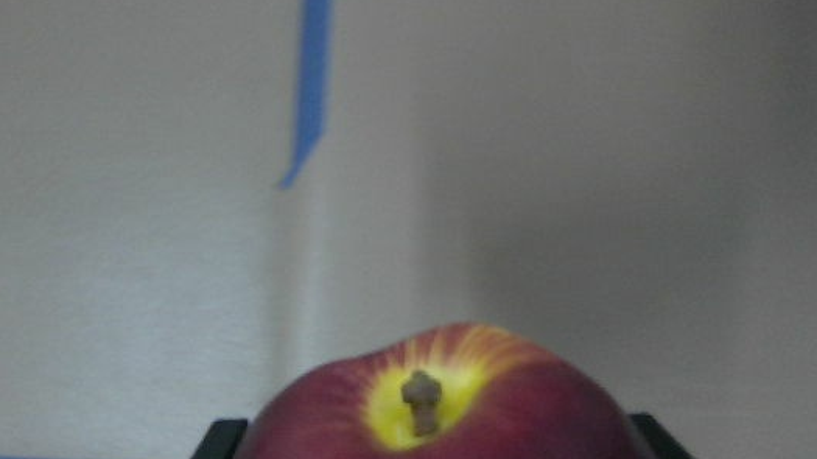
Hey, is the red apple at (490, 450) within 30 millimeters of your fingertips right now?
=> No.
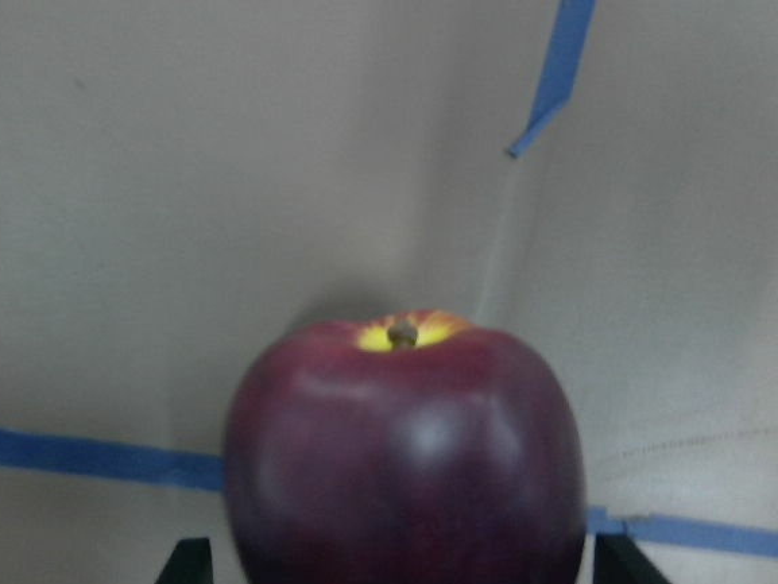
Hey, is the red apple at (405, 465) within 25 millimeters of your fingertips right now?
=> No.
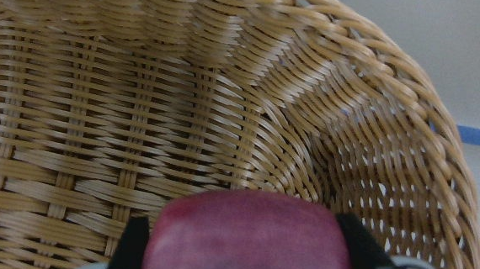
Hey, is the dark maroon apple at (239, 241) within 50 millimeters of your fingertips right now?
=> Yes.
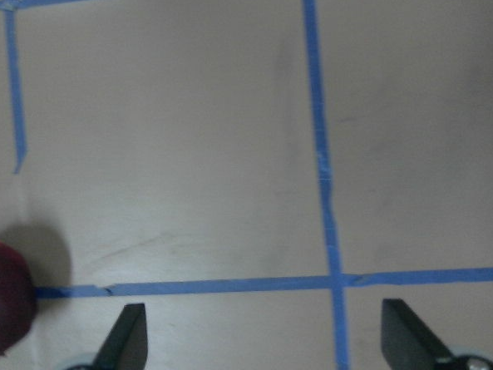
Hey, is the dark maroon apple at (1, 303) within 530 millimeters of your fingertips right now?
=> Yes.
